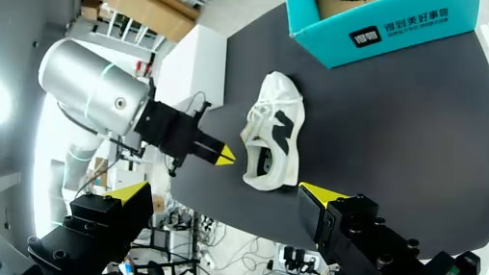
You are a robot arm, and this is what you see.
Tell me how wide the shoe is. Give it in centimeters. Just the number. 12.8
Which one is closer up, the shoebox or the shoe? shoebox
